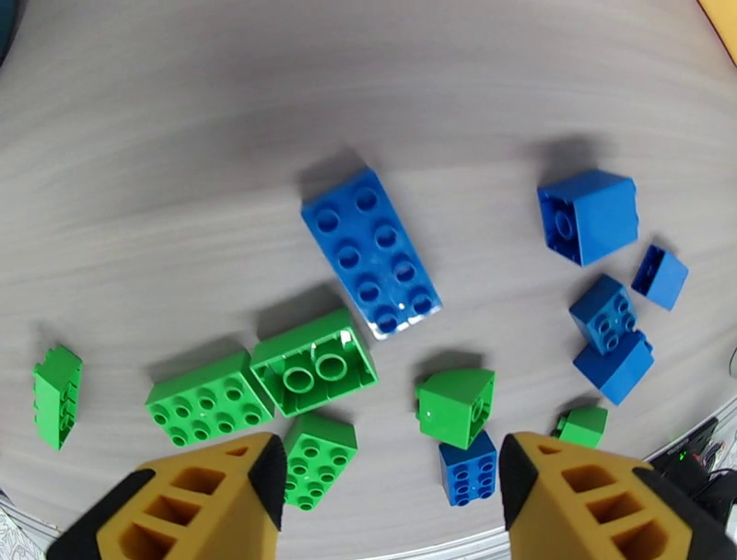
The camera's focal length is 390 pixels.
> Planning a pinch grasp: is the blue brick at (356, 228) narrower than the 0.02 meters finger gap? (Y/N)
N.
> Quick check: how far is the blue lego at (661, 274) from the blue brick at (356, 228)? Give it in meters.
0.185 meters.
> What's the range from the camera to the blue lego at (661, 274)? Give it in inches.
7.4 inches.
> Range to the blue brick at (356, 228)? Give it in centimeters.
14.4 centimeters.
